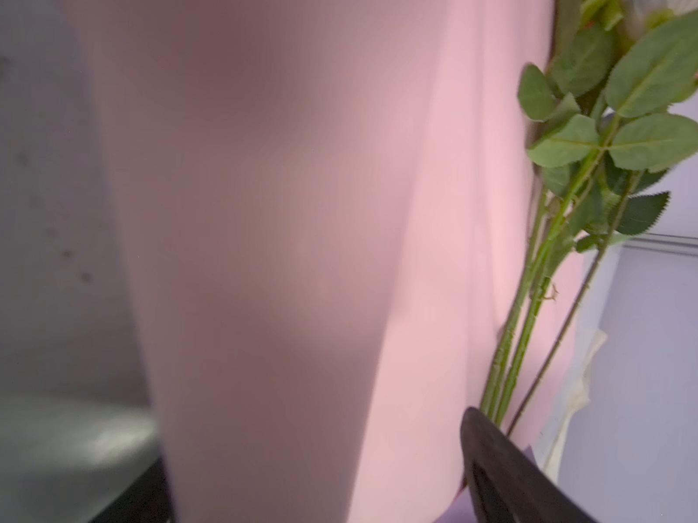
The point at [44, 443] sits 70mm from the camera.
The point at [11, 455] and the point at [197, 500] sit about 43mm from each other.
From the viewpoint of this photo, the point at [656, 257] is 691mm away.
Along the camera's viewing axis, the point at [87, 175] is 65mm out.
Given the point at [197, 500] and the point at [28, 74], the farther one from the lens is the point at [197, 500].
